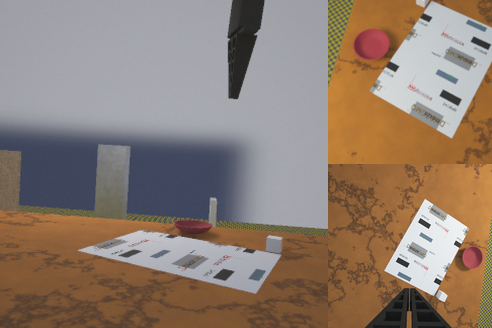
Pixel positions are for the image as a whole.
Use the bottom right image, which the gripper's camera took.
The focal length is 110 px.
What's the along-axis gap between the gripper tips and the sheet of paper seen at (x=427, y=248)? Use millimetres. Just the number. 268
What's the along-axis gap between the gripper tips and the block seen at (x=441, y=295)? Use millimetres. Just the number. 243
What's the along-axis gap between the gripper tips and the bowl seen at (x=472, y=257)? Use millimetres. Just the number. 293
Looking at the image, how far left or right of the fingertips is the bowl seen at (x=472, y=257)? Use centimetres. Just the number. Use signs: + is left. -24.8
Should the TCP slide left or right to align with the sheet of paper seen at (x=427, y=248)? right
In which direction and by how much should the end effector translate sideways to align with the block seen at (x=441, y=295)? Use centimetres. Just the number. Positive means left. -11.3
